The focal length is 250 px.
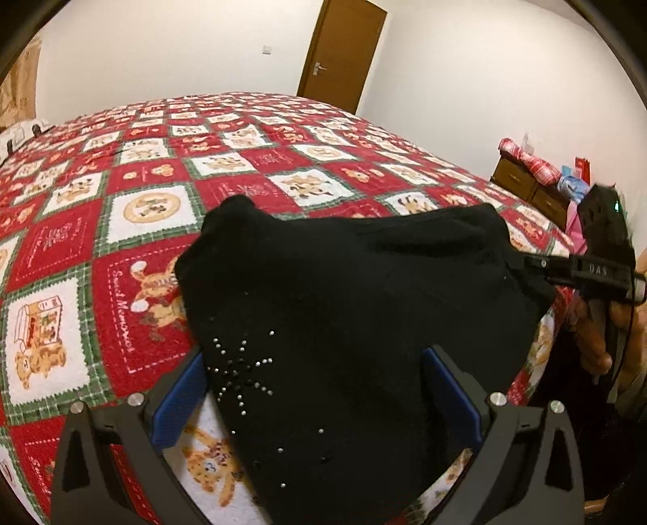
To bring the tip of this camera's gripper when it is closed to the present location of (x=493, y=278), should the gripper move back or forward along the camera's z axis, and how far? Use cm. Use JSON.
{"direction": "forward", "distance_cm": 2.8}

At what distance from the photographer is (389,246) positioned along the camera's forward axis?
5.87 inches

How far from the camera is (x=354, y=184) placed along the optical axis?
11.07 inches

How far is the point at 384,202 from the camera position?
0.259 meters

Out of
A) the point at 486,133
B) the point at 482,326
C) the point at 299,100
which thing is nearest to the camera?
the point at 482,326

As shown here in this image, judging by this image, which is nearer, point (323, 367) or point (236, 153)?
point (323, 367)

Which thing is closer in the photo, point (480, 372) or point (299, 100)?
point (480, 372)

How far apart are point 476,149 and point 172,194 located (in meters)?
2.346

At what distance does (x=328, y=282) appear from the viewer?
0.109 m

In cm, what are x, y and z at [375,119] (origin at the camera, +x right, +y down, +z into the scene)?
(70.0, -186.1, 245.3)

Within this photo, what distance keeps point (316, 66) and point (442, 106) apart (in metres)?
1.338

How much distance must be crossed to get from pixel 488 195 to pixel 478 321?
0.372 metres

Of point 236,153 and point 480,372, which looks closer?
point 480,372

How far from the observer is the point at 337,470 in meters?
0.069

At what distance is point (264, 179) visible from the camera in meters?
0.257

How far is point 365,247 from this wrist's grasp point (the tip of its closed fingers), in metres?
0.059

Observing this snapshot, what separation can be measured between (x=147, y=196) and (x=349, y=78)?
3.034m

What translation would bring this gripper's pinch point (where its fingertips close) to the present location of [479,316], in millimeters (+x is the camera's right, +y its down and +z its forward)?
(105, -9, 2)

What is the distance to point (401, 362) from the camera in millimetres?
98

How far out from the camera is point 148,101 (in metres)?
0.778

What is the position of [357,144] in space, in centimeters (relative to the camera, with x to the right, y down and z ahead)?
(9.2, -29.3, 49.0)

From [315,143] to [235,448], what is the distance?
1.481 ft

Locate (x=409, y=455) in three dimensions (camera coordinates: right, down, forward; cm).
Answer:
(3.7, 7.2, 7.5)

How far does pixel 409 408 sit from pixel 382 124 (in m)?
3.026

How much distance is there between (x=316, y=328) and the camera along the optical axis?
3.98 inches

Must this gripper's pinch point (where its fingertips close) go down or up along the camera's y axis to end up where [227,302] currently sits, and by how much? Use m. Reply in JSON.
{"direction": "up", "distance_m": 0.023}

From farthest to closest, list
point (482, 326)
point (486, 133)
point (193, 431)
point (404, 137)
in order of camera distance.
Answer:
point (404, 137) → point (486, 133) → point (482, 326) → point (193, 431)
